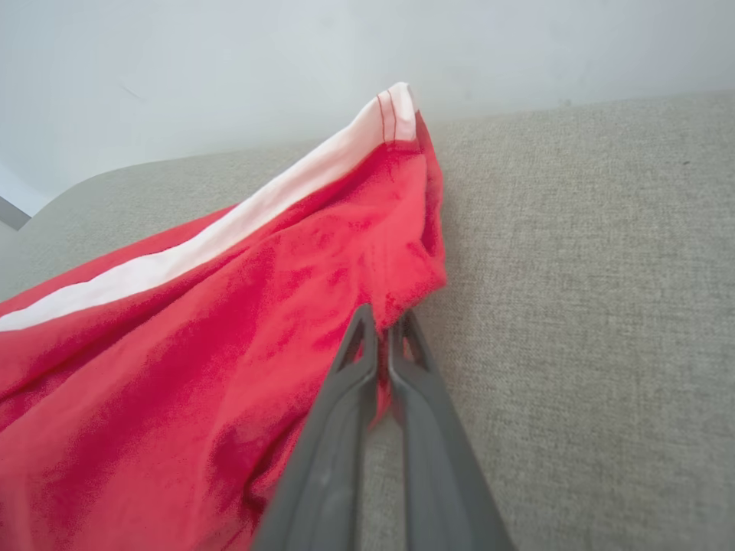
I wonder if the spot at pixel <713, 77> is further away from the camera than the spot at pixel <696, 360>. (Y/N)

Y

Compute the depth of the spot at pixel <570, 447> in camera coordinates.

The distance from the camera to the spot at pixel <570, 447> comes out to 0.077 metres.

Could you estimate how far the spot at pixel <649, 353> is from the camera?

The camera is separated from the spot at pixel <649, 353> by 0.082 metres.

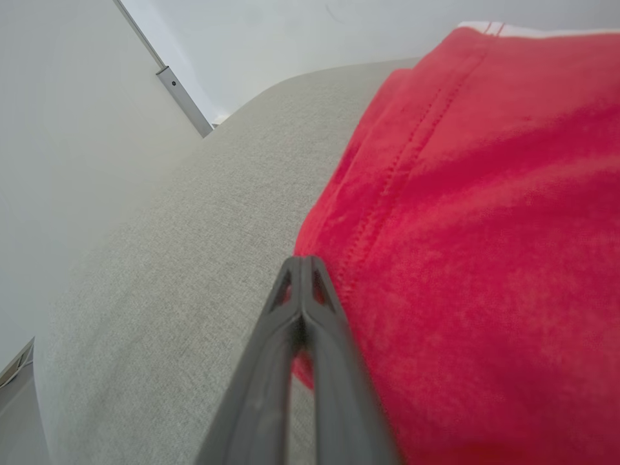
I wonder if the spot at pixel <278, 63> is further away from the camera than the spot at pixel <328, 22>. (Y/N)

Y

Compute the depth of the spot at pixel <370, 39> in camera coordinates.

The distance from the camera to the spot at pixel <370, 39> comes out to 0.459 metres.

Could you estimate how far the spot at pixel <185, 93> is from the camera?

The camera is separated from the spot at pixel <185, 93> by 0.920 metres.

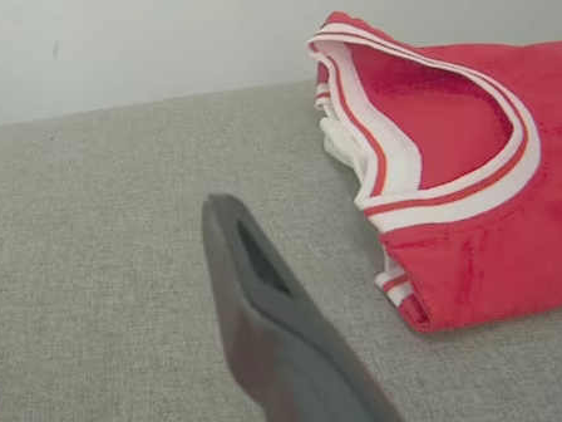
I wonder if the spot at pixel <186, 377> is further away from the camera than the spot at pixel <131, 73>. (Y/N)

N

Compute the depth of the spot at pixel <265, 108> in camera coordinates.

The distance from the camera to the spot at pixel <265, 108> comes out to 0.377 metres.

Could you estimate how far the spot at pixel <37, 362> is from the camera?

The camera is separated from the spot at pixel <37, 362> by 0.214 metres.

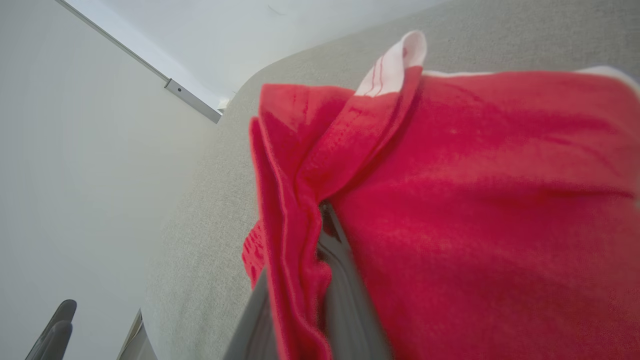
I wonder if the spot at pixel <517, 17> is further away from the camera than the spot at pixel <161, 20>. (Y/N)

N

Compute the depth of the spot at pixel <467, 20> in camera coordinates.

The distance from the camera to the spot at pixel <467, 20> comes out to 0.196 metres.

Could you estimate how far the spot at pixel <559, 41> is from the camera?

The camera is separated from the spot at pixel <559, 41> by 0.139 metres.

